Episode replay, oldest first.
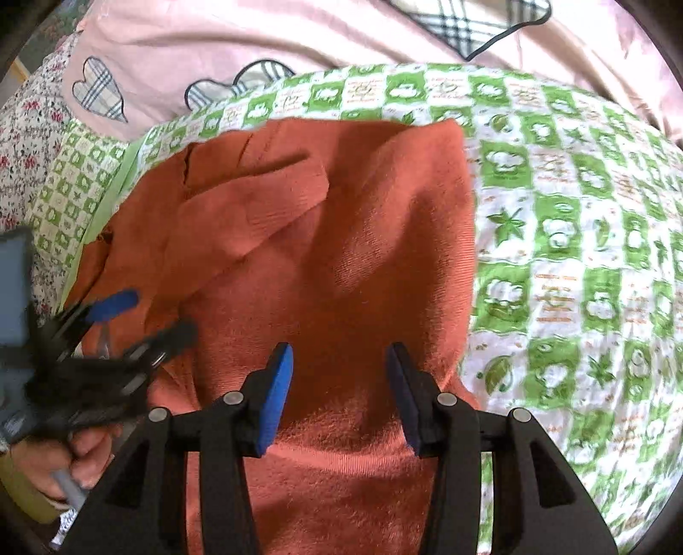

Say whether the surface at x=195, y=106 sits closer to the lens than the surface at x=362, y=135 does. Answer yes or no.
no
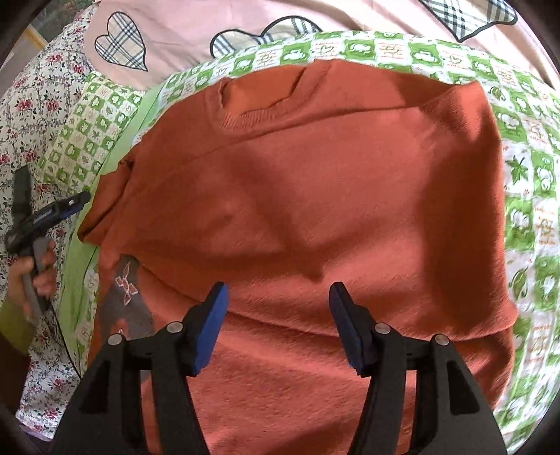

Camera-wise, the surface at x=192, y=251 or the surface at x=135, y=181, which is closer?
surface at x=192, y=251
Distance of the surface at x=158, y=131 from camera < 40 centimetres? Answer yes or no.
yes
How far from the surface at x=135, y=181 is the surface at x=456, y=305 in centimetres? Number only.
38.5
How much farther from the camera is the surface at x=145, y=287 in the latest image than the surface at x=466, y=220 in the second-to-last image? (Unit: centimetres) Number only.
6.3
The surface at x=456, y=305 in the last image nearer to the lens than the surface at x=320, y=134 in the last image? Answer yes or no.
yes
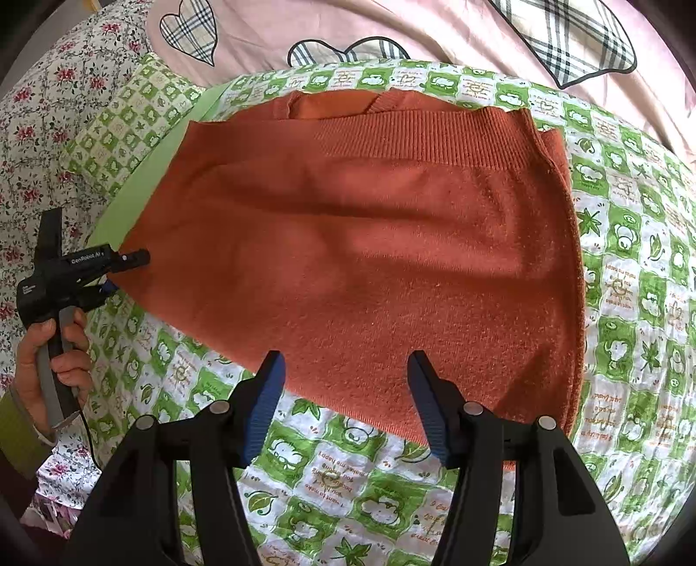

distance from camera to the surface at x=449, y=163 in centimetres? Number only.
19.0
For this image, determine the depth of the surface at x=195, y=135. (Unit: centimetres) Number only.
27.9
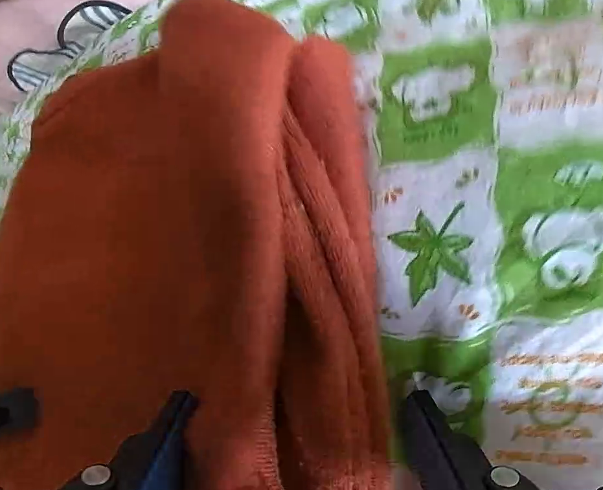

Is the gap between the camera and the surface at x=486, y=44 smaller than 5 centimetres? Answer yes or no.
no
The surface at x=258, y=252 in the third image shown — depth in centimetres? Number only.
19.9
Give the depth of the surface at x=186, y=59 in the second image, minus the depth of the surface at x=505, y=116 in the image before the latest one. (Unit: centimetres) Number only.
12.1
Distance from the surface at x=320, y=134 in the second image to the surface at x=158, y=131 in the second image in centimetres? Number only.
23.9
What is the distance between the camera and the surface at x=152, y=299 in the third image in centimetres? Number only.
21.5
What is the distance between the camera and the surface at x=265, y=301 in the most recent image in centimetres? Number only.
9.7
